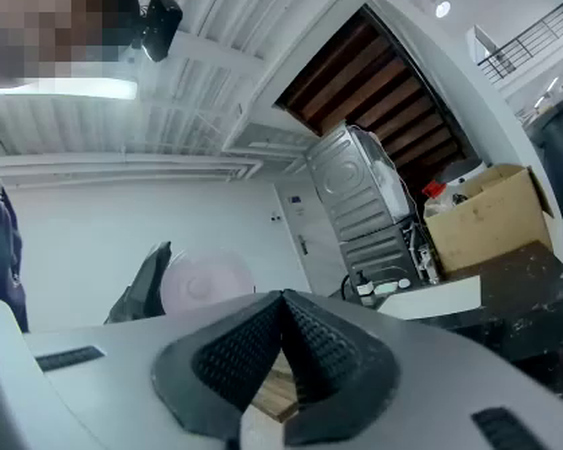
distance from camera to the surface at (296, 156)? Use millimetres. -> Approximately 3091 millimetres.
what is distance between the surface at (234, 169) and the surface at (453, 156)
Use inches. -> ~120.0 inches
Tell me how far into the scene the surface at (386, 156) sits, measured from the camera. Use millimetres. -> I'd estimate 1531 millimetres.
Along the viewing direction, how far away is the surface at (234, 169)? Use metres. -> About 2.764 metres.
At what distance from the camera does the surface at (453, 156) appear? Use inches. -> Maybe 81.8 inches.
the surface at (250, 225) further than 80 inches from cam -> Yes
